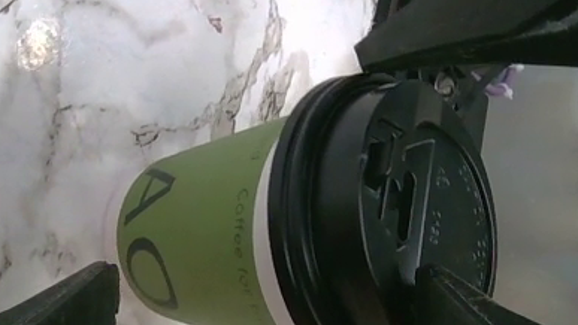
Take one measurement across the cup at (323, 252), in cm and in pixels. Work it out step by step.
Physical size: about 10.9 cm
Opposite edges: (179, 321), (484, 177)
Size in the image = sqrt((484 - 179)^2 + (321 - 177)^2) = 337 px
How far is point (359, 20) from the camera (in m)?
0.362
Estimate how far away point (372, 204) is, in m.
0.140
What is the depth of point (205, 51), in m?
0.267
